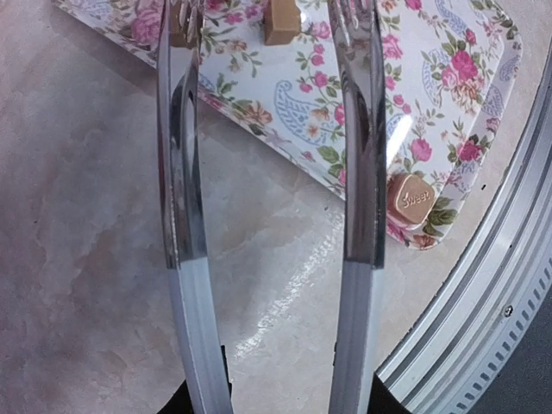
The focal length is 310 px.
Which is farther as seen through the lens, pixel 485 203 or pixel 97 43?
pixel 485 203

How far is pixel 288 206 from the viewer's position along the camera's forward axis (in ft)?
0.532

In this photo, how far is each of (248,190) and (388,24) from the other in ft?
0.447

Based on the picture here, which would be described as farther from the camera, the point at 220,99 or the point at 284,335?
the point at 284,335

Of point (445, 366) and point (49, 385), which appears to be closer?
point (49, 385)

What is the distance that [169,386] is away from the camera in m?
0.159

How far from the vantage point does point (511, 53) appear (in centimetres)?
17.0

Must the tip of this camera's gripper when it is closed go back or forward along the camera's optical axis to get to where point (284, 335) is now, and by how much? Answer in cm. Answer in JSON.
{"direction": "forward", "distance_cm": 7.3}

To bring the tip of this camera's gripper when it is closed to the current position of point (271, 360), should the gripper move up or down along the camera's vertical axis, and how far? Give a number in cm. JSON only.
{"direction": "down", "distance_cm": 4.0}

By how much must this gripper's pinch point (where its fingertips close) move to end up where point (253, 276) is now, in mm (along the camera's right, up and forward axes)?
(-14, 14, 68)

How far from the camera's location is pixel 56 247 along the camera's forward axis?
144 millimetres

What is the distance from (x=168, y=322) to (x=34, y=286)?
0.301ft

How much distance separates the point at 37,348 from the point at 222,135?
18.6 cm

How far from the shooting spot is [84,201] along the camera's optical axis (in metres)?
0.146

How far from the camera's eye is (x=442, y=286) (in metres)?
0.181

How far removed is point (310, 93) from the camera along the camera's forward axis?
6.16 inches

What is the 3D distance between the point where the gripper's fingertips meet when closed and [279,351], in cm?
8.1

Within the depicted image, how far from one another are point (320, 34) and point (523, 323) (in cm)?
28.5

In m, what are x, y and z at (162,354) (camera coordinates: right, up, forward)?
(-0.067, -0.086, 0.157)

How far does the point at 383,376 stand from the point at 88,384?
20.0 cm

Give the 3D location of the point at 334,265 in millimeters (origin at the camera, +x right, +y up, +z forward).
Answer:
(32, -32, 168)

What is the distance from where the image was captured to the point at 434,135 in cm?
16.9

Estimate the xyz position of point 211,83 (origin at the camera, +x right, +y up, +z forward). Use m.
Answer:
(-0.034, 0.065, 0.149)

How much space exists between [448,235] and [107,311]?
21.7cm

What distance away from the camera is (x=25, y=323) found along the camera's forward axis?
0.467ft
